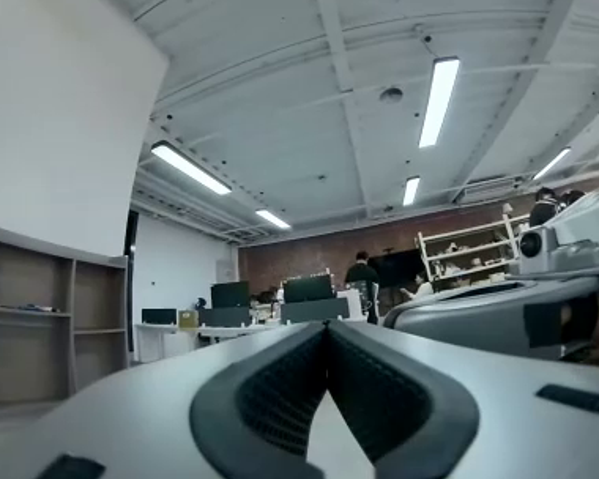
Measure how far the spot at pixel [237, 148] and the spot at pixel [226, 287] are from each other. Answer in m. Format: JSON Answer: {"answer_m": 1.85}
Measure how far the spot at pixel [130, 300] and the spot at pixel [144, 100] are from each other. Answer in m. Format: JSON Answer: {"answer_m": 3.30}
Measure how far the spot at pixel [282, 145] and the spot at pixel [357, 126] are from each other. Answer in m. Format: JSON Answer: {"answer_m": 0.98}
which one closer to camera, the spot at pixel [130, 300] or the spot at pixel [144, 100]? Format: JSON Answer: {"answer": "spot at pixel [144, 100]"}
What's the distance to the spot at pixel [498, 112] from the camera position (m)? Format: JSON Answer: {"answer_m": 2.21}
Camera distance of the spot at pixel [282, 145] (m)? Format: JSON Answer: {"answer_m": 2.85}
